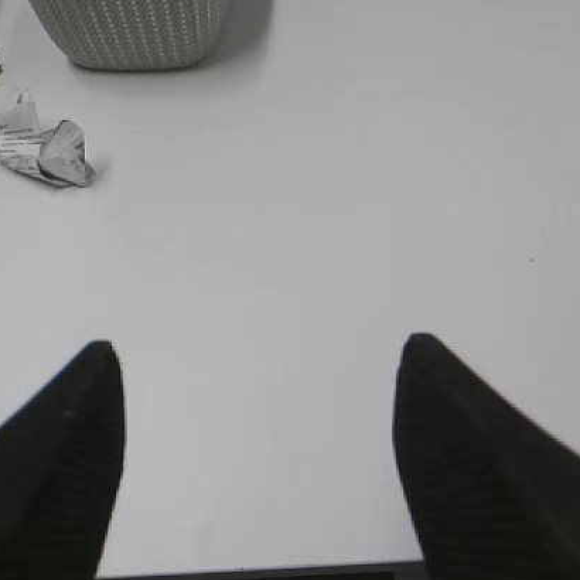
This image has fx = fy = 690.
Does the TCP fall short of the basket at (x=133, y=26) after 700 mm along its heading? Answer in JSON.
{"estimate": false}
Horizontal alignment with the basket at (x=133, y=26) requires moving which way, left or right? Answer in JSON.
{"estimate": "left"}
